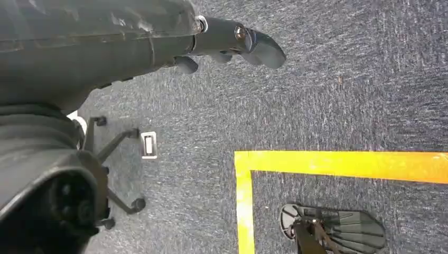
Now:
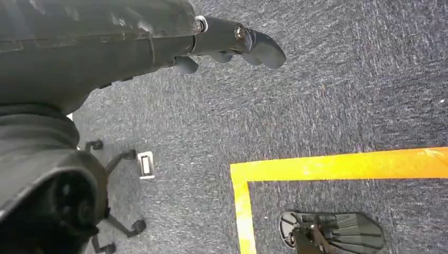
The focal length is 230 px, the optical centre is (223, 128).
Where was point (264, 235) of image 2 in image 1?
[263, 224]
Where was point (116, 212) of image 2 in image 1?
[117, 189]
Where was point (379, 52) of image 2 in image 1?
[404, 47]
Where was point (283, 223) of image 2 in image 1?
[284, 215]
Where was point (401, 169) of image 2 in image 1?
[412, 171]
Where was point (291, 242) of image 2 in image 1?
[291, 234]
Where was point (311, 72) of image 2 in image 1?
[328, 64]
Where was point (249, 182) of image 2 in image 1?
[252, 171]
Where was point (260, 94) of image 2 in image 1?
[272, 83]
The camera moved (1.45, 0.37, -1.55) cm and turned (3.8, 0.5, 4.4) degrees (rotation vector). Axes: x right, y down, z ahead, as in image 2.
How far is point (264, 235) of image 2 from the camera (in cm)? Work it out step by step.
In image 1: (263, 224)
Lens distortion: small
Without the rotation = (263, 224) rotated by (-3.8, -0.5, -4.4) degrees = (270, 239)
Disparity in x = 270 − 264 = 6 px, too small to triangulate
Estimated depth ≈ 66.3 cm
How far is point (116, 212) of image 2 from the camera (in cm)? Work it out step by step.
In image 1: (117, 189)
Lens distortion: small
Without the rotation = (117, 189) rotated by (-3.8, -0.5, -4.4) degrees = (118, 214)
Disparity in x = 118 − 116 = 2 px, too small to triangulate
Estimated depth ≈ 124.6 cm
